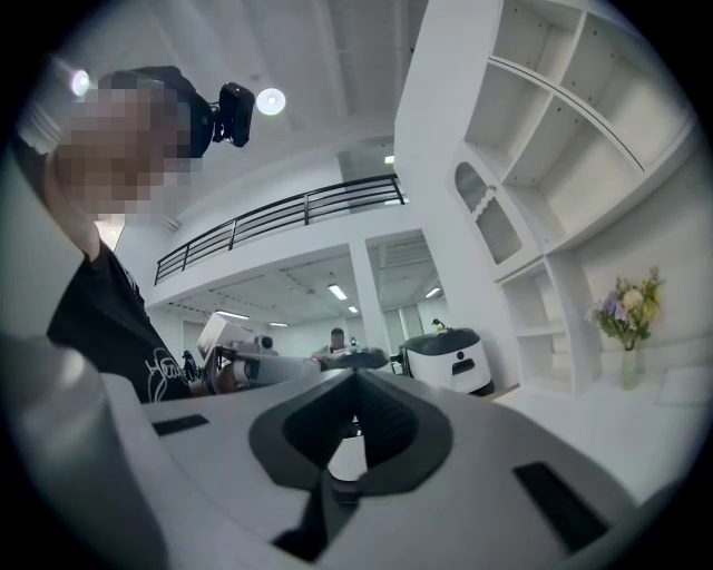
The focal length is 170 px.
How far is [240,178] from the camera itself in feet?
9.312

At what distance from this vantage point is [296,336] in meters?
5.523

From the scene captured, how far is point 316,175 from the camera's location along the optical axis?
292.6 centimetres

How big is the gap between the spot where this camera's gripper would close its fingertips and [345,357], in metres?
0.961

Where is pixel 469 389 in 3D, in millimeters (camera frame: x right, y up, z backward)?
(694, -642, -833)

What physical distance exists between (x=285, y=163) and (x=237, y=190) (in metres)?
1.283

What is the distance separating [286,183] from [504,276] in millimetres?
3730

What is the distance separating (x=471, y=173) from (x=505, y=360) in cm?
118.1

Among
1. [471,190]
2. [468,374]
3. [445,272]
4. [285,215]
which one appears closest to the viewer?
[471,190]

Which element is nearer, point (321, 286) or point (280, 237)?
point (280, 237)

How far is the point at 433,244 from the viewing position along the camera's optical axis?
1.844 meters

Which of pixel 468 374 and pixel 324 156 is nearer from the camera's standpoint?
pixel 468 374

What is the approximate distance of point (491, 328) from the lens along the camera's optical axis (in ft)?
3.378

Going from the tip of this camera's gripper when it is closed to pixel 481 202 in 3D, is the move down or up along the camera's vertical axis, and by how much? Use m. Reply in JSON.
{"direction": "up", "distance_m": 0.435}

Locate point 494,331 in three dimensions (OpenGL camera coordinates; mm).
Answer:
(995, -330, -1008)

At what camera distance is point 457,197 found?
2.582ft

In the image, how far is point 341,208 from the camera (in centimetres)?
252.2

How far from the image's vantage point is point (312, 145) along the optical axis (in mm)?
2715

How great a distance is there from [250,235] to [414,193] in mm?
2718

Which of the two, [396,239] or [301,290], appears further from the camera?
[301,290]

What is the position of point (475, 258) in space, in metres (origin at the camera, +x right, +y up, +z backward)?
(0.900, 0.210, -1.128)

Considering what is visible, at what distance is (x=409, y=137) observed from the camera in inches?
63.38

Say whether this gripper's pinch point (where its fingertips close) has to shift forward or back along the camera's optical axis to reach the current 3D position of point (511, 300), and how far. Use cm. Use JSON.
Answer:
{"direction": "forward", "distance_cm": 49.1}

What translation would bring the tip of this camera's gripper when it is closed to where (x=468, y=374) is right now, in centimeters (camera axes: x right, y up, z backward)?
(69.9, -50.3, -76.2)

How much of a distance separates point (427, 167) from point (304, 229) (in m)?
1.688

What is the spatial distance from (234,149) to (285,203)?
1.772m

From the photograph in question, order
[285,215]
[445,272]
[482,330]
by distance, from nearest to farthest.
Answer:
[482,330]
[445,272]
[285,215]
